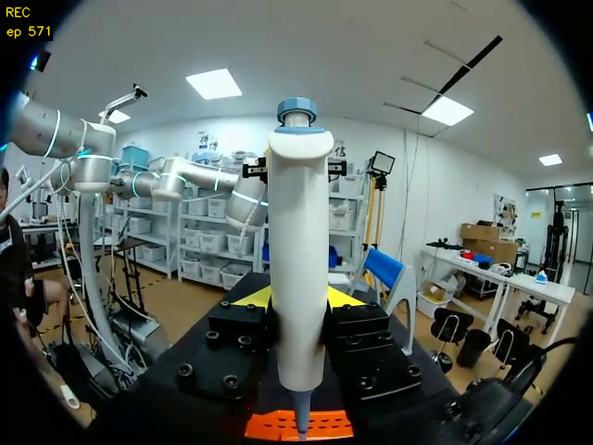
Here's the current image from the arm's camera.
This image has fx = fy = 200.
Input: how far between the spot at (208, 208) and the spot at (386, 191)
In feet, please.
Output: about 8.2 ft
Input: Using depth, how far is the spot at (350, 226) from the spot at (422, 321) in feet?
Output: about 5.2 ft
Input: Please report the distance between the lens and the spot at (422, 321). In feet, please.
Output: about 5.6 ft
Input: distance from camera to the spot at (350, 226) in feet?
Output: about 8.5 ft
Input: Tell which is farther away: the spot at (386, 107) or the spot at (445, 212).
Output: the spot at (445, 212)
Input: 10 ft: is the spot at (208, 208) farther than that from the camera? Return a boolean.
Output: false
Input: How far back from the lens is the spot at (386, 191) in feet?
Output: about 8.8 ft
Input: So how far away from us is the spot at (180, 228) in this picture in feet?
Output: about 7.5 ft
